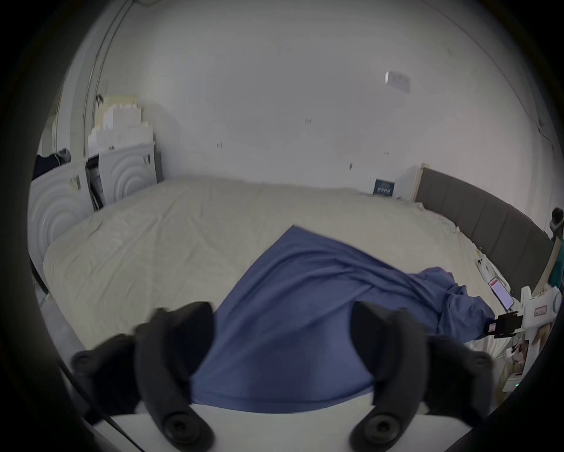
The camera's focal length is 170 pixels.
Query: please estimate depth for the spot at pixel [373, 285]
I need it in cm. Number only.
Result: 33.4
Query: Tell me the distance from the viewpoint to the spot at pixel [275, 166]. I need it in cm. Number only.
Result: 115.5
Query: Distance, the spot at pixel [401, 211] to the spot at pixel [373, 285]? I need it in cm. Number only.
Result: 67.1
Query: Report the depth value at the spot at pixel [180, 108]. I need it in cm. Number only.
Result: 97.1
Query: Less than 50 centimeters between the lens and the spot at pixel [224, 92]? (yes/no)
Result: No
